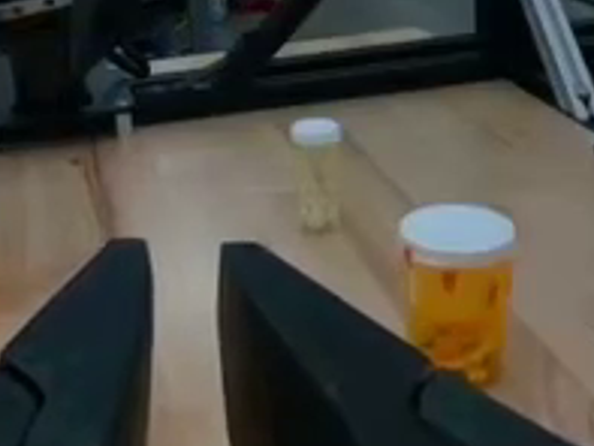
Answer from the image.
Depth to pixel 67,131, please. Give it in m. Looks like 0.743 metres.
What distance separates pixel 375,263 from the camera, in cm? Depth: 53.9 centimetres.
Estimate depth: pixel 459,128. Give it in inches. Roughly 28.2 inches from the viewpoint.
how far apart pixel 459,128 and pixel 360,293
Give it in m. My estimate is 0.243 metres.
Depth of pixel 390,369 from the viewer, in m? It's 0.078 metres away.
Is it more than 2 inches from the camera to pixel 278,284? yes
